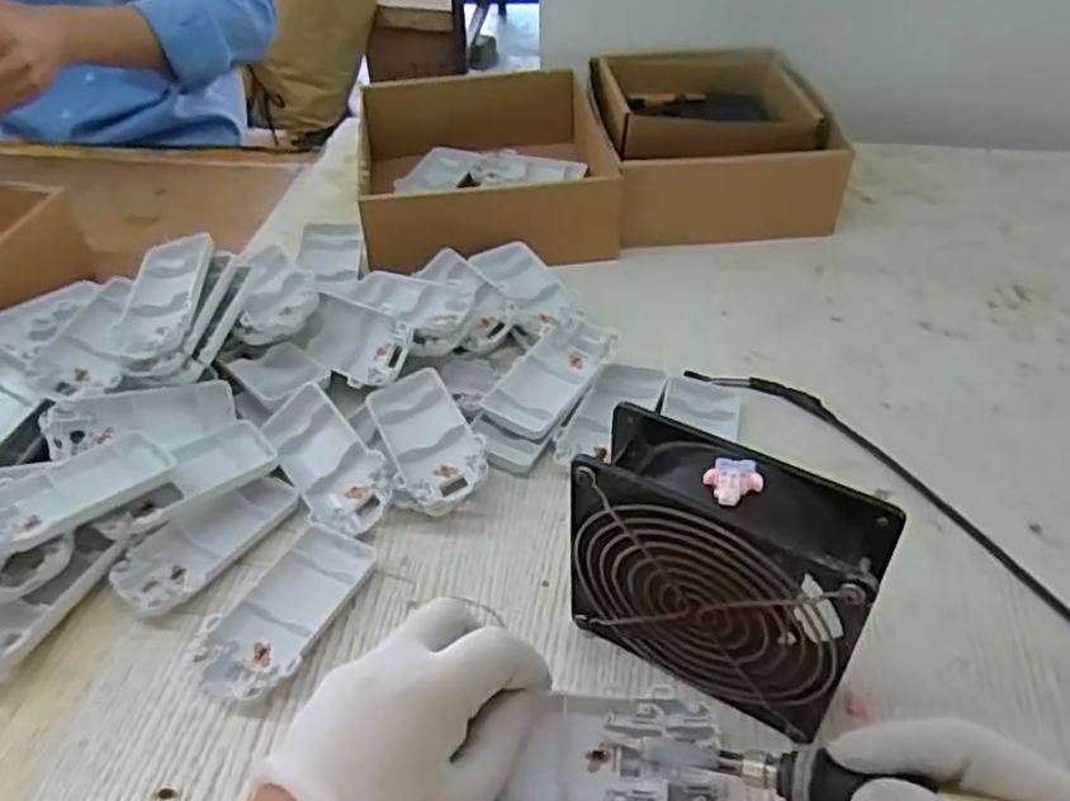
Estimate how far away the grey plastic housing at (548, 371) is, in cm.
51.9
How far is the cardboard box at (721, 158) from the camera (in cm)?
70.3
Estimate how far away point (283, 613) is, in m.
0.413
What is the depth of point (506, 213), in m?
0.630
